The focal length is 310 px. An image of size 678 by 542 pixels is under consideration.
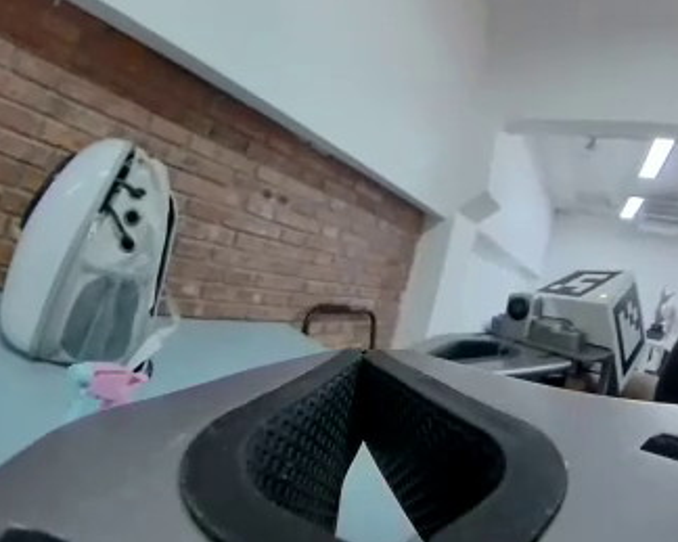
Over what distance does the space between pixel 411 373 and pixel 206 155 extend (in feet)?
3.031

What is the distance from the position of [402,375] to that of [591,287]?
0.594 ft

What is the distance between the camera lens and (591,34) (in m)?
1.264

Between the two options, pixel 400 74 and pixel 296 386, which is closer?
pixel 296 386

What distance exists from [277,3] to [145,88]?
1.475 feet

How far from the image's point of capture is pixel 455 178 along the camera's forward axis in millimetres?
1767

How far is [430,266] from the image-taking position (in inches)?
73.40

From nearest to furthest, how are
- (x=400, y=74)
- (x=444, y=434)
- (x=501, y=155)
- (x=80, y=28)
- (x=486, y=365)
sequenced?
(x=444, y=434) → (x=486, y=365) → (x=80, y=28) → (x=400, y=74) → (x=501, y=155)

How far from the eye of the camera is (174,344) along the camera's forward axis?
75.8 centimetres

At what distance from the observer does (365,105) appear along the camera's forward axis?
1.071 meters

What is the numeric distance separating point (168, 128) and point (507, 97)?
1921 millimetres

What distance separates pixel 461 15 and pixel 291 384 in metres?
2.231

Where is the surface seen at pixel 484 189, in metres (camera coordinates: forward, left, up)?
(1.684, -0.849, 0.450)

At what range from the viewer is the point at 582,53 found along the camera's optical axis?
131.4 centimetres

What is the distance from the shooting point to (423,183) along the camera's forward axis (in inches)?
59.25

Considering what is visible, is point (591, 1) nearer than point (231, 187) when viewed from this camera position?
No

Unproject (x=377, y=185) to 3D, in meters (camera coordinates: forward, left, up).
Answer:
(1.477, -0.188, 0.412)

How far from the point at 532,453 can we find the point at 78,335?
61.2 centimetres

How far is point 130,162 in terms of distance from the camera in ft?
1.675

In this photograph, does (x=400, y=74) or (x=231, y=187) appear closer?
(x=231, y=187)

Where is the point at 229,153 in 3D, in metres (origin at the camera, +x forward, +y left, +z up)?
(0.896, 0.343, 0.349)

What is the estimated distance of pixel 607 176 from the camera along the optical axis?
3.583 metres

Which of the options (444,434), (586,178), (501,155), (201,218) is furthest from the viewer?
(586,178)
